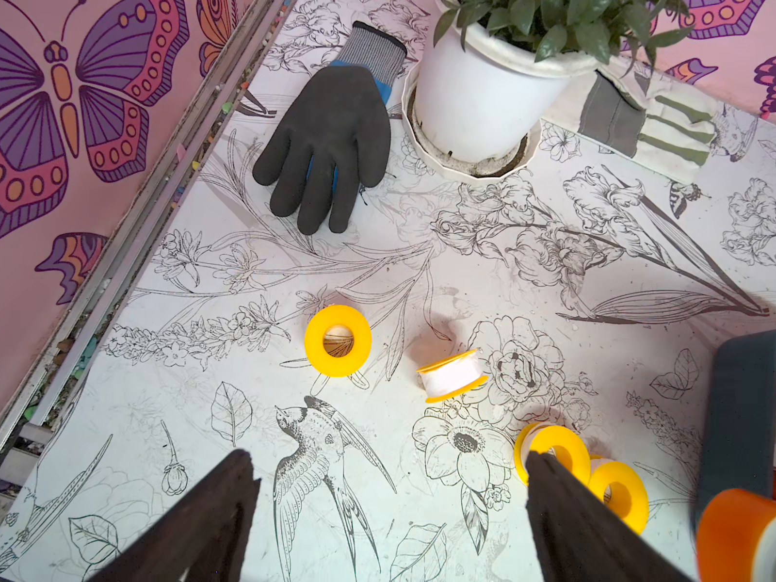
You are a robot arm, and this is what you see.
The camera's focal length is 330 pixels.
(1) fingertips—the roll @ (x=759, y=540) distance? Tell me briefly.
Solution: 21.8 cm, roughly.
(2) Operator question: how far should I jog the arm left/right and up/down to center on the glove @ (x=326, y=152)? Tell me briefly.
Solution: Roughly 6.7 cm left and 5.1 cm up.
(3) How far must the jaws travel forward to reach the level of the glove @ (x=326, y=152)? Tell me briefly.
Solution: 28.6 cm from the fingertips.
